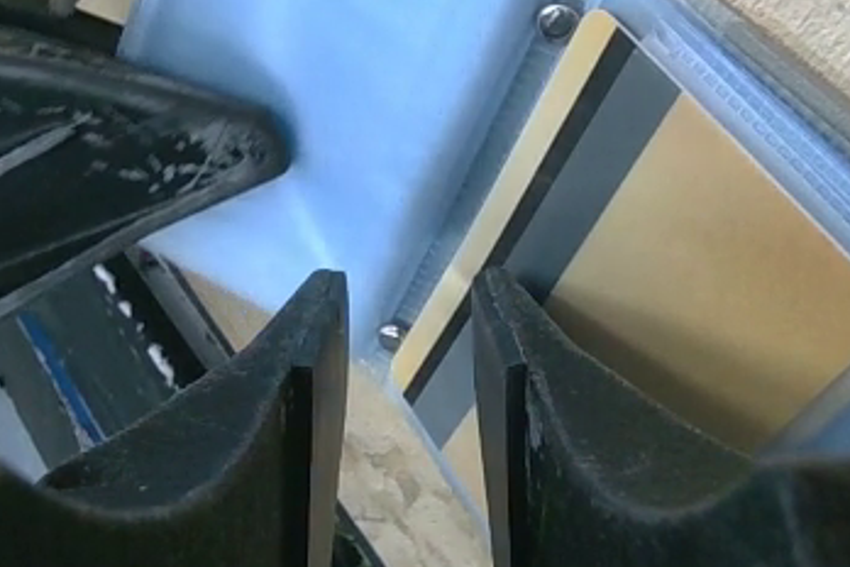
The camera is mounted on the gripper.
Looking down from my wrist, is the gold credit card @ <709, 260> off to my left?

no

